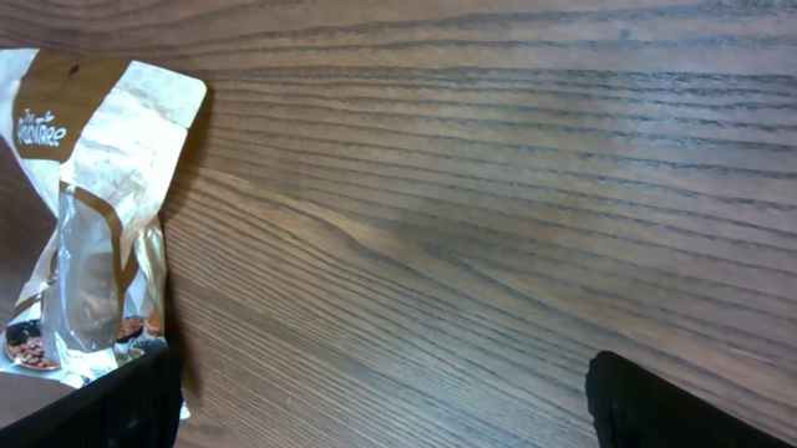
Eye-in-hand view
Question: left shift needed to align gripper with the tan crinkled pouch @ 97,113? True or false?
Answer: true

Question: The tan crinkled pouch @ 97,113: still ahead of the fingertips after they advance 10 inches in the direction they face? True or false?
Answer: false

